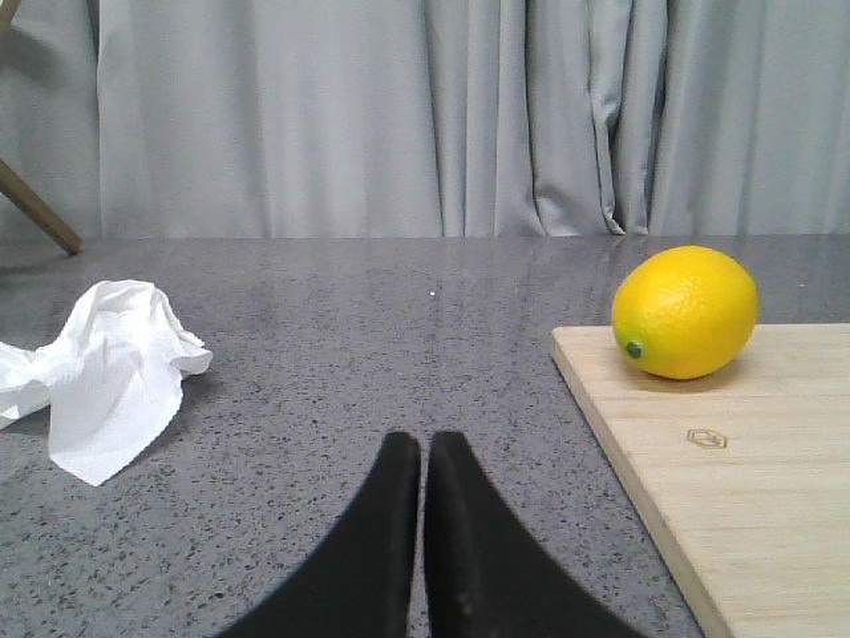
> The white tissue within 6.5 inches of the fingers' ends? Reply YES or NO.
NO
